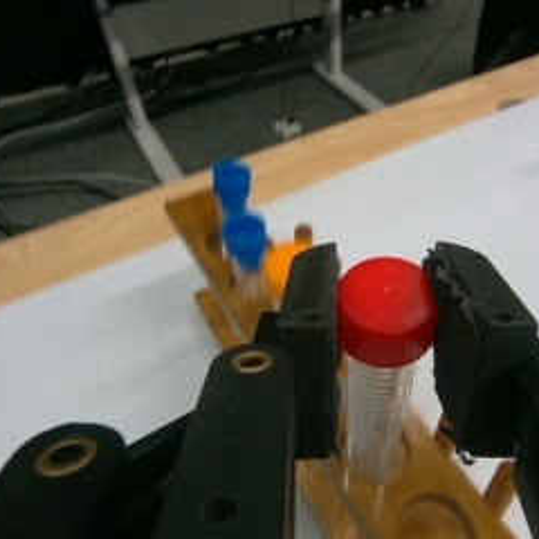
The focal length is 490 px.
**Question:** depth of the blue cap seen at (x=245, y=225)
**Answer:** Somewhere near 18.4 centimetres.

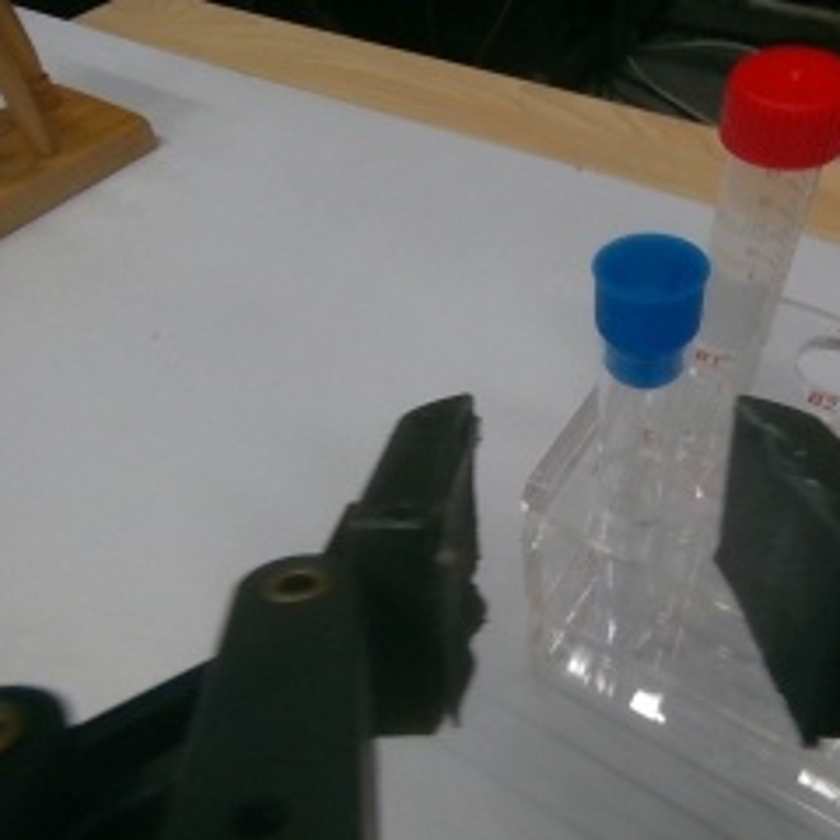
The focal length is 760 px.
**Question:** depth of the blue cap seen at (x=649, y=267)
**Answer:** Somewhere near 10.7 centimetres.

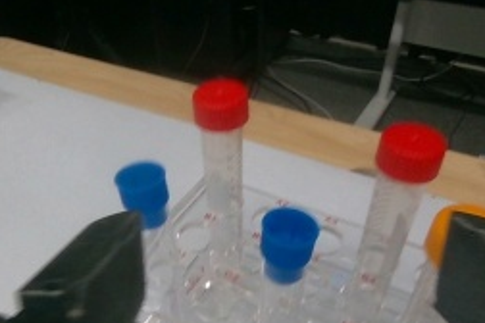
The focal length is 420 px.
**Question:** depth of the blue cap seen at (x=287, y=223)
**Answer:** Somewhere near 12.1 centimetres.

